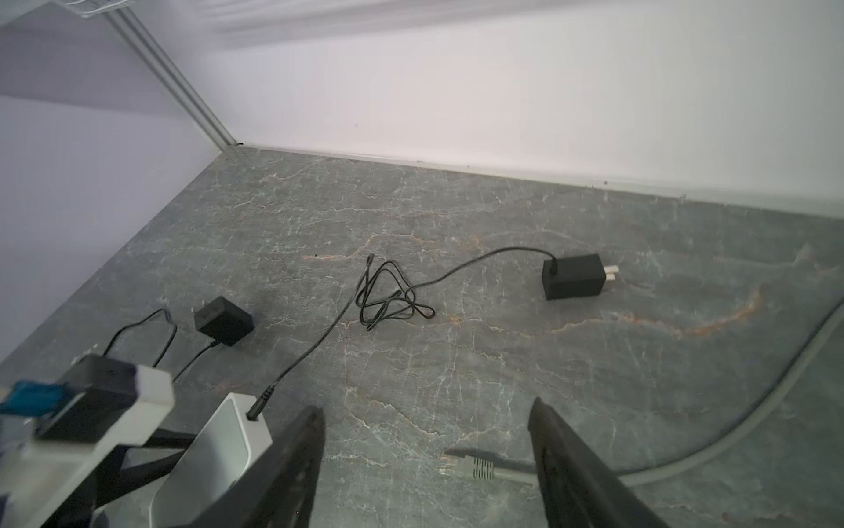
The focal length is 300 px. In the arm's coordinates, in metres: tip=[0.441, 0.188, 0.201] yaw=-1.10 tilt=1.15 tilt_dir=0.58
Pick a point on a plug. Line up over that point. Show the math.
Plug: at (576, 276)
Going straight down, the gripper lands at: (476, 471)
Gap right in the image ≈ 0.107 m
Gap up in the image ≈ 0.132 m
Image right, in the arm's axes = (cos(yaw), sin(yaw)) = (cos(-1.10), sin(-1.10)) = (0.454, -0.891)
Image up, in the arm's axes = (-sin(yaw), cos(yaw)) = (0.891, 0.454)
Move = gap right * image right + gap up * image up = 0.107 * (0.454, -0.891) + 0.132 * (0.891, 0.454) = (0.166, -0.035) m
Target = tip + move = (0.441, 0.188) + (0.166, -0.035) = (0.607, 0.153) m
Length of the move = sqrt(0.166^2 + (-0.035)^2) = 0.170 m
Lined up already (within 0.02 m)? 0.170 >= 0.02, so no
